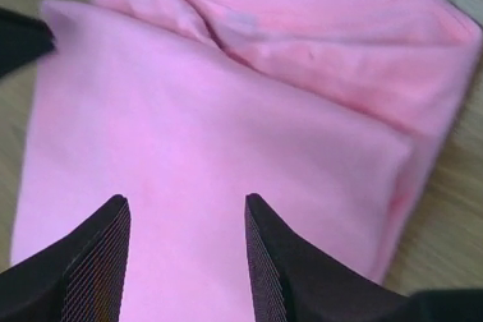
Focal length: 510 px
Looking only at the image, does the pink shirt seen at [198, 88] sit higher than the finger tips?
Yes.

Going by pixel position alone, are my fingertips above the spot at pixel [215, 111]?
No.

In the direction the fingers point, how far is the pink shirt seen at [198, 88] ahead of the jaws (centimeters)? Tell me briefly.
About 8.8 cm, forward only.

